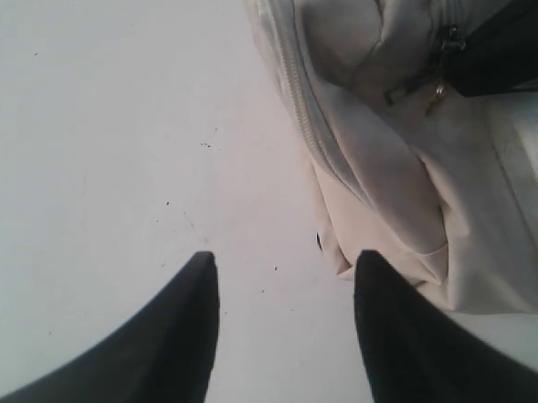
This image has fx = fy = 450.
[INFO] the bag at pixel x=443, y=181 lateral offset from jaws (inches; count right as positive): 3
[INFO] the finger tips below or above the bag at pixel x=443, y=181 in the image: below
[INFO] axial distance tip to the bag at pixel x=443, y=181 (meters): 0.09
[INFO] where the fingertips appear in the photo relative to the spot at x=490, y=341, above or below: above
